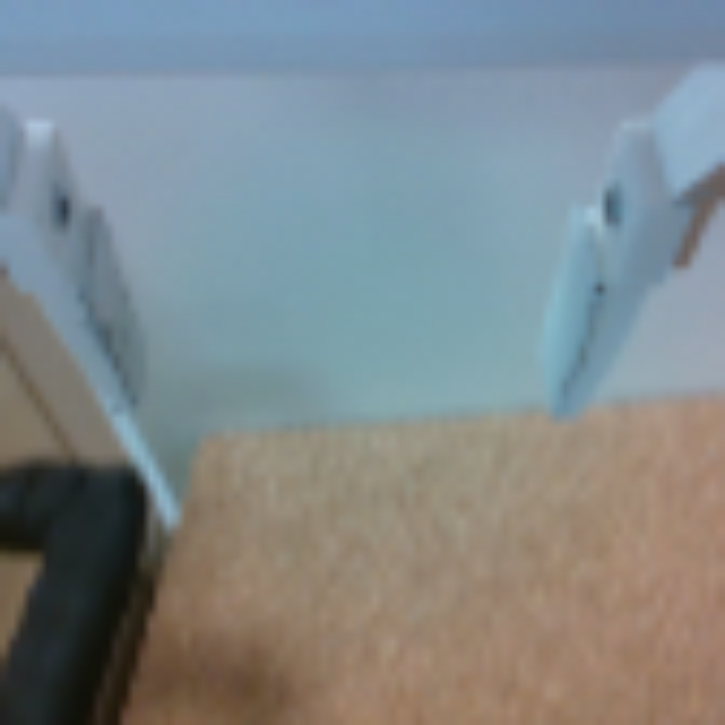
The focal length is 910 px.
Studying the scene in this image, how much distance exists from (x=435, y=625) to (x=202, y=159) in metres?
0.250

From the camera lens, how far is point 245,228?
1.508ft

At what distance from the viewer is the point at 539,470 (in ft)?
1.612

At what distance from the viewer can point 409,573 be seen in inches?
18.15

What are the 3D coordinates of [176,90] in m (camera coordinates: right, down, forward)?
(-0.088, -0.124, 0.414)

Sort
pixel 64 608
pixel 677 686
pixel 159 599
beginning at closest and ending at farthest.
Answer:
1. pixel 64 608
2. pixel 677 686
3. pixel 159 599

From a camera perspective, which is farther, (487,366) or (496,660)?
(487,366)

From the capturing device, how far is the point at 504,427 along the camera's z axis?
0.519 meters

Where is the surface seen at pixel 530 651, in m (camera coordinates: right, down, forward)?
(0.073, 0.133, 0.420)

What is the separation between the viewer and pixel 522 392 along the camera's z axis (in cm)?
51.9

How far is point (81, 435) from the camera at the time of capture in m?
0.441

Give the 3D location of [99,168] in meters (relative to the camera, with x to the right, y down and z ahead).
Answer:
(-0.132, -0.095, 0.443)

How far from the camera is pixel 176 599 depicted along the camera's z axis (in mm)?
476

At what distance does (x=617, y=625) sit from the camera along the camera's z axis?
16.47 inches

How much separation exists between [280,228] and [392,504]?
0.160 meters

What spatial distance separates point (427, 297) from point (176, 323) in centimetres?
14.0

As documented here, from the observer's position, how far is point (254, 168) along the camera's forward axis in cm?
43.7

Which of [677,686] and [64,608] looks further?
[677,686]

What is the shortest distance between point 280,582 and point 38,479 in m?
0.174

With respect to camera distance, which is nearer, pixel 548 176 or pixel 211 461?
pixel 548 176

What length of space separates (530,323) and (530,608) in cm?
14.9

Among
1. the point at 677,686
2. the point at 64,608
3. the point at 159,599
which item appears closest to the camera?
the point at 64,608

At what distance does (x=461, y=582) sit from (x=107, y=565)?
20.4cm
